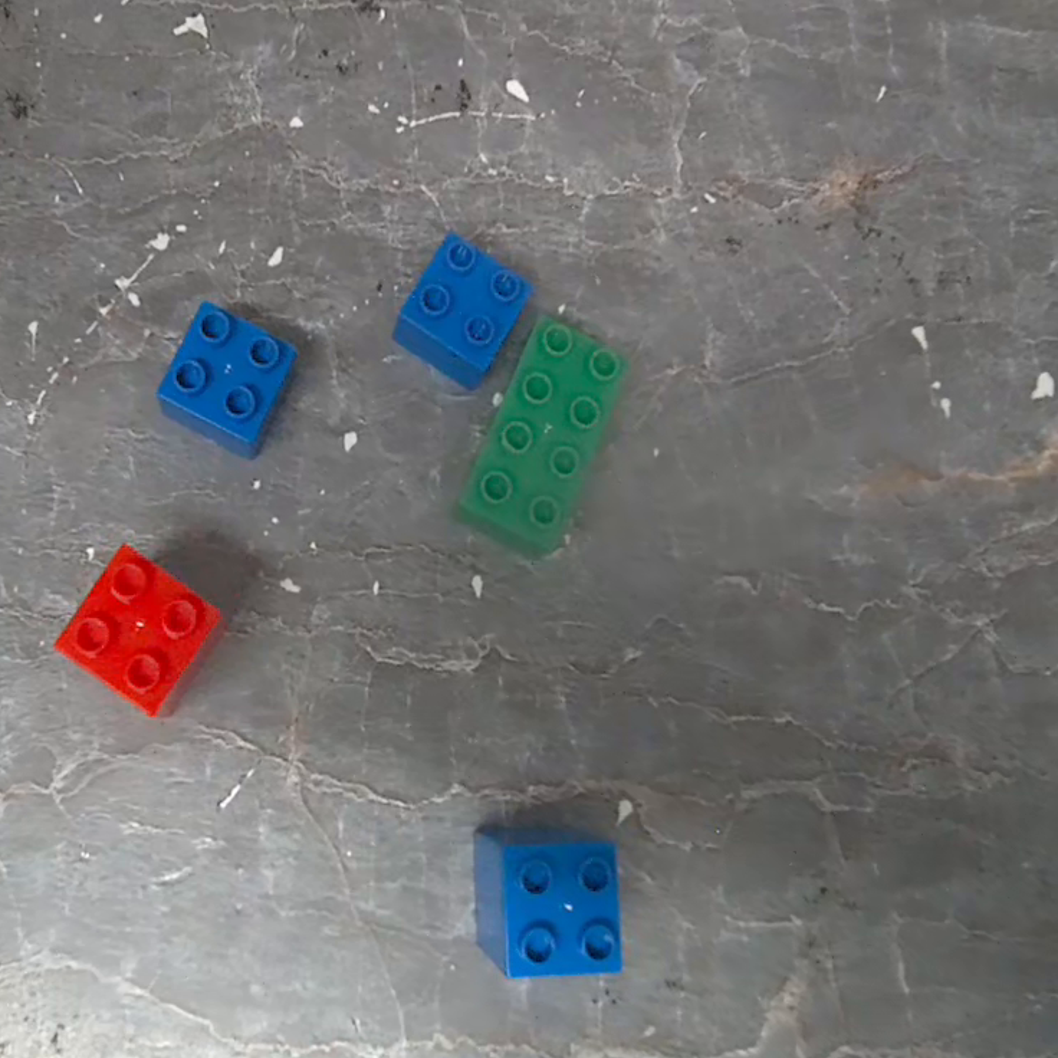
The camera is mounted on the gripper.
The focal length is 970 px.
the green brick located at (545, 436) depth from viewpoint: 296 mm
Euclidean the blue brick located at (227, 378)–the small red brick located at (140, 627): 76 mm
the green brick located at (545, 436) span: 68 mm
the small red brick located at (140, 627) width: 33 mm
true width of the green brick located at (545, 436): 32 mm
the blue brick located at (227, 378) aperture needed: 32 mm
